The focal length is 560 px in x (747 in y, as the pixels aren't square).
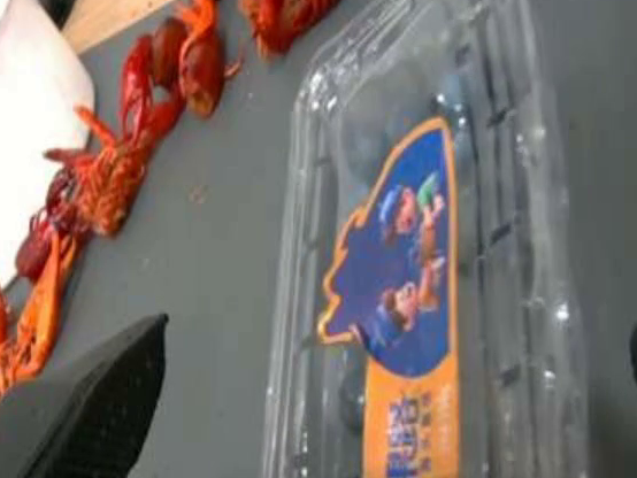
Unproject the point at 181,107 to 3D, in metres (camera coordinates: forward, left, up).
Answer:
(0.393, 0.093, 0.066)

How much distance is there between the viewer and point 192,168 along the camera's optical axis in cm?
35.9

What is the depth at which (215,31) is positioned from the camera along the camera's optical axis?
382mm

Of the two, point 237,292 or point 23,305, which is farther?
point 23,305

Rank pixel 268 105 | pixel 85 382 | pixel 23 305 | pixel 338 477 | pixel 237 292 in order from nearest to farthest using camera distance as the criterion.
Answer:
pixel 85 382 → pixel 338 477 → pixel 237 292 → pixel 268 105 → pixel 23 305

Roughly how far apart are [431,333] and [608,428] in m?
0.056

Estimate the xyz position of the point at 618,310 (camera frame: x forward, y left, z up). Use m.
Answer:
(0.170, -0.094, -0.017)

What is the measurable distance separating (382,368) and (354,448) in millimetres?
30

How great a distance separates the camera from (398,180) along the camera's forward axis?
0.666 ft

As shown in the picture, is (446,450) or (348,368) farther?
(348,368)

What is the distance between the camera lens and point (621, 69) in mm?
207

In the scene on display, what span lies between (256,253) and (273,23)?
0.114m

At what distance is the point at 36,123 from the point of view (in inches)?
16.52

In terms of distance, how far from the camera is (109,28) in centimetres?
55.4

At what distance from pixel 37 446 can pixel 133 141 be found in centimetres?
31.8

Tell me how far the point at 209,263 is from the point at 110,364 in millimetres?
212

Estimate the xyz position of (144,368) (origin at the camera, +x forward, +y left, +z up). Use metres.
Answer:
(0.110, 0.034, -0.019)

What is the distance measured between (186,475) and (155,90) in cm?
23.6

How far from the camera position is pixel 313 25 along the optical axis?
341 mm

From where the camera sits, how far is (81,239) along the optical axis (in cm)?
39.2

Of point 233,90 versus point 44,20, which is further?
point 44,20

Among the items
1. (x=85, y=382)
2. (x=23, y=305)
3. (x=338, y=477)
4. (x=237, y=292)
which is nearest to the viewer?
(x=85, y=382)

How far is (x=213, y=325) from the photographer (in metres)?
0.285
